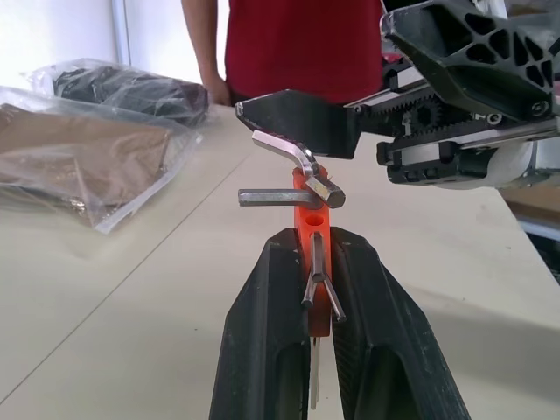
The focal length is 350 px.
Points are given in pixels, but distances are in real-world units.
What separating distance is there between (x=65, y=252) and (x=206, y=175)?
0.201m

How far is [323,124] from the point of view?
141mm

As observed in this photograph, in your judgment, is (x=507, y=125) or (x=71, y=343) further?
(x=71, y=343)

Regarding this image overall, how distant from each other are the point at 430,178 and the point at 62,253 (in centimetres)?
30.3

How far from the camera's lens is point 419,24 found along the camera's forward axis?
7.9 centimetres

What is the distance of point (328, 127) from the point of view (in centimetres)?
14.3

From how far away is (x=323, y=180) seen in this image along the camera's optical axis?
3.28 inches

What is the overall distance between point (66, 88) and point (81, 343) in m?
0.460

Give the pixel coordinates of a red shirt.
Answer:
(297, 43)

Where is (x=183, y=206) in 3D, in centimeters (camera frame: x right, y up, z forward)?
(-10.6, 0.6, 38.6)

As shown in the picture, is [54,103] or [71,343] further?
[54,103]

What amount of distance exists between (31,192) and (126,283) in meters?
0.160

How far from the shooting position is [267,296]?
6.5 centimetres

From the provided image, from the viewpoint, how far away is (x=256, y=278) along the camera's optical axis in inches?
2.81

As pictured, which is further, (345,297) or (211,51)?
(211,51)

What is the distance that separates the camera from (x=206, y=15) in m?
0.796

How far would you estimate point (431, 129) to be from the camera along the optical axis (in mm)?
135

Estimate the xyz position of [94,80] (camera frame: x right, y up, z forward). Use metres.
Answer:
(-0.287, 0.205, 0.532)
